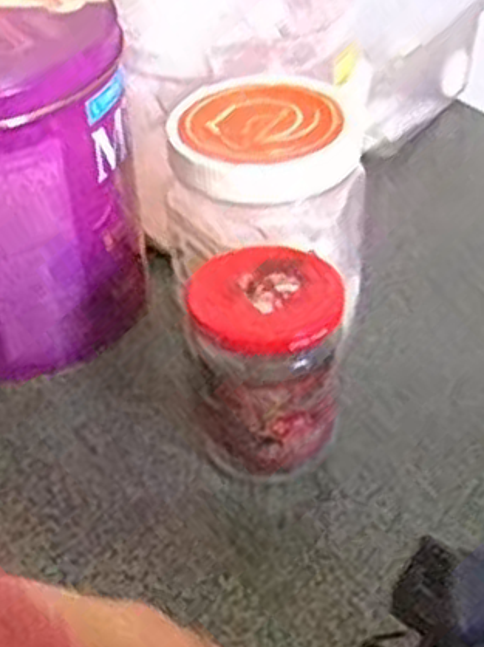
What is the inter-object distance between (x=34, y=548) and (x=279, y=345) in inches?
5.61

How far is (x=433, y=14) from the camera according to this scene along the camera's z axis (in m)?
0.718

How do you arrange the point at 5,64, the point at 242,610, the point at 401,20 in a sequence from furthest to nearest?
the point at 401,20 > the point at 5,64 > the point at 242,610

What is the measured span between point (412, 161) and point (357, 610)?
350 mm

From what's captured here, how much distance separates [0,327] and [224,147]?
5.63 inches

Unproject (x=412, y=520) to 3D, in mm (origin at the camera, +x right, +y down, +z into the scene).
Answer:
(75, 87, 450)

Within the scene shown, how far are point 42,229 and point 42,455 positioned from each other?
0.349 ft

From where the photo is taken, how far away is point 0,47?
46.8cm

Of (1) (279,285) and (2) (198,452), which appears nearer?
(1) (279,285)

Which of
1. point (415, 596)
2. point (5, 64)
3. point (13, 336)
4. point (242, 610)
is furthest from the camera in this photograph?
point (13, 336)

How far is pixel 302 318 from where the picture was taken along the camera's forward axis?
1.398 ft

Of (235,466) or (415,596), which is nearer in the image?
(415,596)

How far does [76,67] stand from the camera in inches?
18.82

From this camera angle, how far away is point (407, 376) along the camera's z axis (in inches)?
20.75

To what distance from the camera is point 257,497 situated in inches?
18.27

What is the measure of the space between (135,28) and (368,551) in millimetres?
292

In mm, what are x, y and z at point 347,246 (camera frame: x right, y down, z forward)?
(49, -35, 500)

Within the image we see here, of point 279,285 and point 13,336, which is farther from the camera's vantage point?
point 13,336

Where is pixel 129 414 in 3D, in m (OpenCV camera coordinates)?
(-0.056, 0.045, 0.511)

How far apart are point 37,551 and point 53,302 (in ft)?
0.421

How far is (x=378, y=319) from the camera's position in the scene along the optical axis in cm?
56.1

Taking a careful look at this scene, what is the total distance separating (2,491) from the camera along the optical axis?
47.6 cm

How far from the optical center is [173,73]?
21.77 inches
